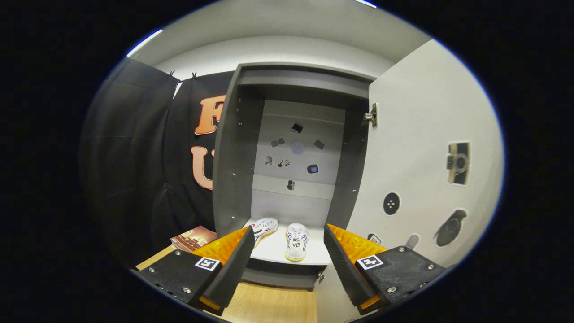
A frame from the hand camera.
the open door @ (417, 148) depth (from camera) - 0.15 meters
the open shoe cabinet @ (233, 148) depth (from camera) - 0.37 meters
the spot at (283, 256) depth (from camera) - 0.38 meters
the spot at (339, 110) depth (from camera) - 0.56 meters
the spot at (248, 94) depth (from camera) - 0.39 meters
the spot at (304, 233) depth (from camera) - 0.48 meters
the spot at (248, 116) observed depth - 0.43 meters
viewer distance to the spot at (274, 77) - 0.29 meters
